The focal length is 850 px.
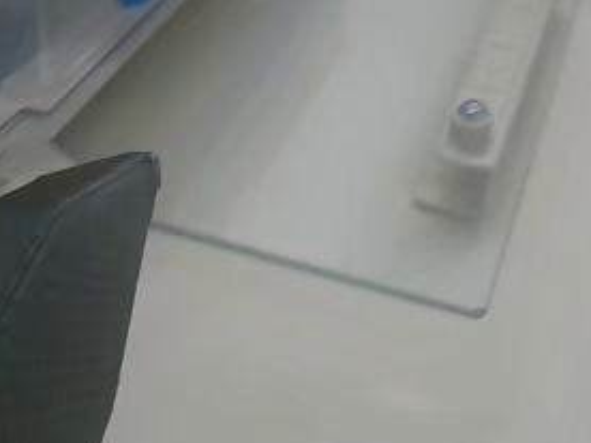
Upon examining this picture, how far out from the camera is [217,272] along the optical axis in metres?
0.256

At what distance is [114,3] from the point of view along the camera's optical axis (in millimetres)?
260

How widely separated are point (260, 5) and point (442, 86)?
3.56 inches

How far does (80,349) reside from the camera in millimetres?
80

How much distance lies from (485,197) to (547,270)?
0.033 metres

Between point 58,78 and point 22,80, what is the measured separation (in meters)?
0.010

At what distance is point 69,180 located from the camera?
0.289 ft

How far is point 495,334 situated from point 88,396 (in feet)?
0.548

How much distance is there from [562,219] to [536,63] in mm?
78

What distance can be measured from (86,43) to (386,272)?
11.2cm

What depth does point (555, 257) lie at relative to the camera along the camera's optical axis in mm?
247

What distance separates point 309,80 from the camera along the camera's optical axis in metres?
0.312

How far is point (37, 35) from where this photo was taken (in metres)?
0.239

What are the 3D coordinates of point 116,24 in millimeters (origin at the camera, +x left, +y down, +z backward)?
(55, -61, -265)

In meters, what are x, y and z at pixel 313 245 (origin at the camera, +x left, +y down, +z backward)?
(-0.006, 0.007, -0.260)

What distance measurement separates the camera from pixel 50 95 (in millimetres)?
249

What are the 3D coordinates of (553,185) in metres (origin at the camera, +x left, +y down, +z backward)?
(-0.083, -0.012, -0.266)

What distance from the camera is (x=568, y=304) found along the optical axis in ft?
0.772
